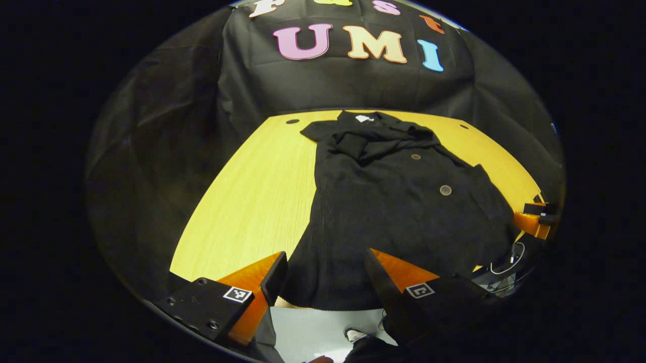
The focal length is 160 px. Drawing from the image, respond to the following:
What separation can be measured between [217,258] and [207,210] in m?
0.114

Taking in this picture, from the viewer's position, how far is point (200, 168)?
19.84 inches

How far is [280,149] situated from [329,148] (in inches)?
5.25

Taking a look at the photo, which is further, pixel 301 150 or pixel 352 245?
pixel 301 150

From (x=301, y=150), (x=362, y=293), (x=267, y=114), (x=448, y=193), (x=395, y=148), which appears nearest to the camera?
(x=362, y=293)

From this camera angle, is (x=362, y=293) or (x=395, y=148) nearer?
(x=362, y=293)

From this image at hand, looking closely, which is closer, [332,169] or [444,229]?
[444,229]

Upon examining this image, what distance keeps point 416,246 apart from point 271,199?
215 millimetres

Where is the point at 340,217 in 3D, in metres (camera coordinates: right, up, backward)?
(0.022, -0.049, -0.194)

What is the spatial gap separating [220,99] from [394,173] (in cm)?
93.4

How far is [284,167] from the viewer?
1.012 feet

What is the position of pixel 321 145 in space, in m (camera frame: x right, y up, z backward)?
(-0.003, 0.089, -0.328)

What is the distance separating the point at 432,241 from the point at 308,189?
19.8 cm

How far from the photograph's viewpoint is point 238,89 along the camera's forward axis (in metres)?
0.661

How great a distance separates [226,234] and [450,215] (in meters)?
0.319

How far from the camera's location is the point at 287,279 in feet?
0.449

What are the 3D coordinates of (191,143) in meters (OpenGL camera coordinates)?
(-0.492, 0.169, -0.430)

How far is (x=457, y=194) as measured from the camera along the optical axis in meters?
0.187

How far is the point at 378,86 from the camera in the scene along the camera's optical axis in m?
0.671

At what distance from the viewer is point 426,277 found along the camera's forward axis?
0.235 ft

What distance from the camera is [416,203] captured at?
192 millimetres

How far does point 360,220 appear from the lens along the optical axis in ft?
0.615

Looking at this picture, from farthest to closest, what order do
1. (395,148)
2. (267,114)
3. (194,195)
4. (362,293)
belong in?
(267,114)
(194,195)
(395,148)
(362,293)
